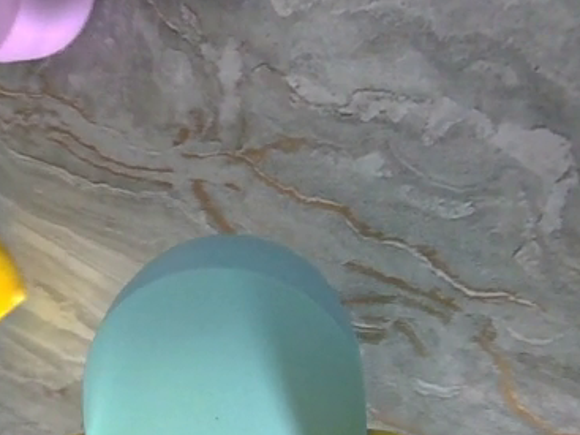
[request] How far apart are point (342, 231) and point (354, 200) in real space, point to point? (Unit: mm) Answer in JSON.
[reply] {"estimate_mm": 7}
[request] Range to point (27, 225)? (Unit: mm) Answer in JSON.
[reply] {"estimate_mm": 171}
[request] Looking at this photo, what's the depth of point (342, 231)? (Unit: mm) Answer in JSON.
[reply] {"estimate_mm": 125}
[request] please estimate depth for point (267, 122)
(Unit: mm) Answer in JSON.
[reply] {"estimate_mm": 127}
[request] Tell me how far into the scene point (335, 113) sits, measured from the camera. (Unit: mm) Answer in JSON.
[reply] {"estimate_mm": 120}
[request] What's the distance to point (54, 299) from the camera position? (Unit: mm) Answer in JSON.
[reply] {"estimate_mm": 172}
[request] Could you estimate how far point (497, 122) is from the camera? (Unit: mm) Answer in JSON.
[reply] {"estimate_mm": 107}
